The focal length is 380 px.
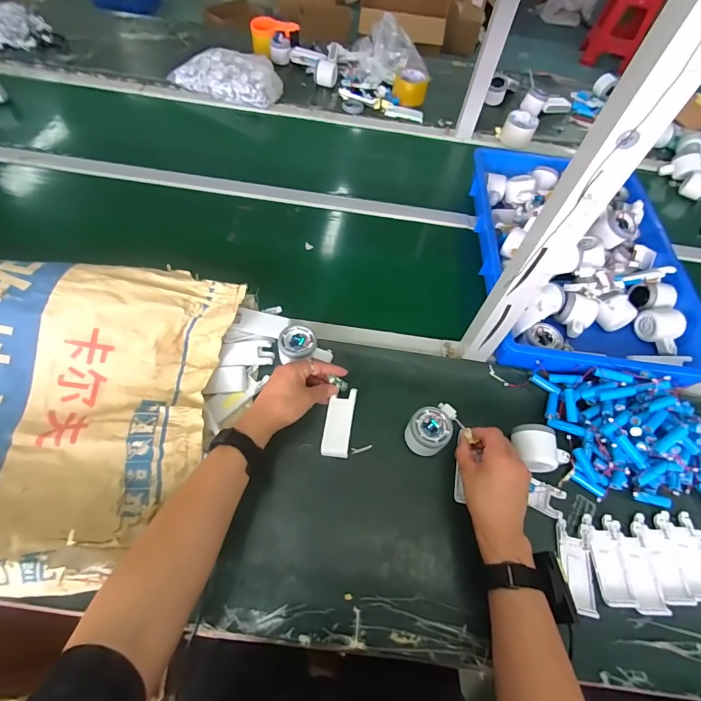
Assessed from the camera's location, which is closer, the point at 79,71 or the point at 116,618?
the point at 116,618

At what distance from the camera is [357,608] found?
454 mm

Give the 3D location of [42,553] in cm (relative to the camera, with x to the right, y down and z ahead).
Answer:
(-31.1, 20.4, 38.3)

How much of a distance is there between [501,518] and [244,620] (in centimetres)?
32.5

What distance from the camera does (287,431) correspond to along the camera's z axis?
554mm

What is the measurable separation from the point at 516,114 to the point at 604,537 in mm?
1066

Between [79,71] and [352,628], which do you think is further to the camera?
[79,71]

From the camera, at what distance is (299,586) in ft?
1.511

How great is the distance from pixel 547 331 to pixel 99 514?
0.687m

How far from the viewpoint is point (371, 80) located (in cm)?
116.7

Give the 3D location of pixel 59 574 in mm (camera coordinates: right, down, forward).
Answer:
(-287, 222, 374)

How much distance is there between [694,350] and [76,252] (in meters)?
1.625

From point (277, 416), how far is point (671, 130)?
1.399 metres

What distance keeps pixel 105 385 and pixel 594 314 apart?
0.791 metres

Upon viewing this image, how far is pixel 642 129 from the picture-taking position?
1.018 ft

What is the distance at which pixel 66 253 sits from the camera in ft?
3.958

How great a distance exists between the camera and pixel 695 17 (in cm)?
25.4

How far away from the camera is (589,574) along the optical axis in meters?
0.493

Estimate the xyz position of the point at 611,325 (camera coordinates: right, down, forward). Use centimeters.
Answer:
(46.9, -4.4, 68.3)

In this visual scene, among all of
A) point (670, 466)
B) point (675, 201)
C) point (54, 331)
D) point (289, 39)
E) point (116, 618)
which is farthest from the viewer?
point (289, 39)

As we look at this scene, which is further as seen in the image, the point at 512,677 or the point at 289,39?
the point at 289,39

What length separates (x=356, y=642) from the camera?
0.438 meters

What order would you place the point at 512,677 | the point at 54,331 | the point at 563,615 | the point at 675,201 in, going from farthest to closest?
the point at 675,201 > the point at 54,331 > the point at 563,615 > the point at 512,677
